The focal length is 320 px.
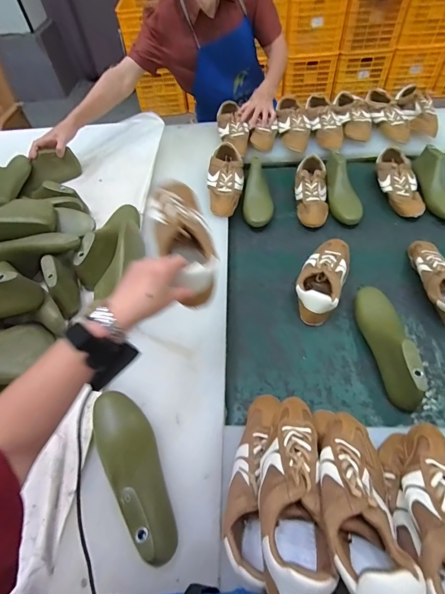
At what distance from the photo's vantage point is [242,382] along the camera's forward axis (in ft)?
2.147

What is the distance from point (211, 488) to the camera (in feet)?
1.645

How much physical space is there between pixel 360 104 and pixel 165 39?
688 millimetres

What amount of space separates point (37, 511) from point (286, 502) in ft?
1.301

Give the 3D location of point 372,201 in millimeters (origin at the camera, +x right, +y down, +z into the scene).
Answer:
(445, -281, 952)

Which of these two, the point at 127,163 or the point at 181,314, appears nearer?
the point at 181,314

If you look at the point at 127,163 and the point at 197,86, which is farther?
the point at 197,86

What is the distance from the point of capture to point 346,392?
0.627 metres

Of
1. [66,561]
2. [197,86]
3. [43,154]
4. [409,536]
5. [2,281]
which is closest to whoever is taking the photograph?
[409,536]

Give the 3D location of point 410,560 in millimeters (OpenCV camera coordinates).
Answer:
(199, 280, 335)

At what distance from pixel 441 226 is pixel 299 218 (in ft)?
1.234

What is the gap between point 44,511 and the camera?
49.0cm

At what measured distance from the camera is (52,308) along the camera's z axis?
0.644 metres

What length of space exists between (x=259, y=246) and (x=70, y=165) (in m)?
0.682

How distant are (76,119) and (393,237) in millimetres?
996

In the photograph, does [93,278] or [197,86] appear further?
[197,86]

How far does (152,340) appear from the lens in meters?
0.666

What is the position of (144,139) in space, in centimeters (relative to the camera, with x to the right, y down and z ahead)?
(-27.9, -56.3, 115.9)

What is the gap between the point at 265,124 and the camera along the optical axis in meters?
1.077

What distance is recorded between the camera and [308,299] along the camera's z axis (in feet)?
2.279

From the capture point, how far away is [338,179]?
92.4 centimetres

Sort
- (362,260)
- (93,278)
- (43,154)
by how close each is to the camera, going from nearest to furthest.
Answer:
(93,278)
(362,260)
(43,154)

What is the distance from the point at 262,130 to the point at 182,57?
404 millimetres
